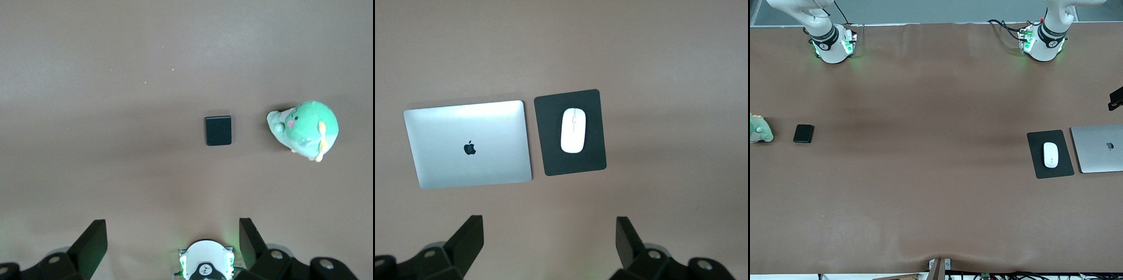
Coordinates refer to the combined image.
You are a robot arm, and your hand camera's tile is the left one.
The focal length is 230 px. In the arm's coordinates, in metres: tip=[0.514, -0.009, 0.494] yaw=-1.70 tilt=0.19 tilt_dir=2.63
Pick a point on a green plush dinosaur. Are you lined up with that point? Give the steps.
Green plush dinosaur: at (305, 129)
Going straight down, the gripper lands at: (194, 111)
Offset right in the image ≈ 0.235 m
Offset up in the image ≈ -0.011 m
Image right, in the arm's axes = (cos(yaw), sin(yaw)) = (cos(-1.70), sin(-1.70)) = (-0.129, -0.992)
Image up, in the arm's axes = (-sin(yaw), cos(yaw)) = (0.992, -0.129)
Move = offset right × image right + offset up × image up = 0.235 × (-0.129, -0.992) + (-0.011) × (0.992, -0.129) = (-0.041, -0.232) m
Target = tip + move = (0.514, -0.009) + (-0.041, -0.232) = (0.473, -0.241) m
Distance to move = √((-0.041)² + (-0.232)²) = 0.236 m
Lined up (within 0.02 m)? 0.236 ≥ 0.02, so no
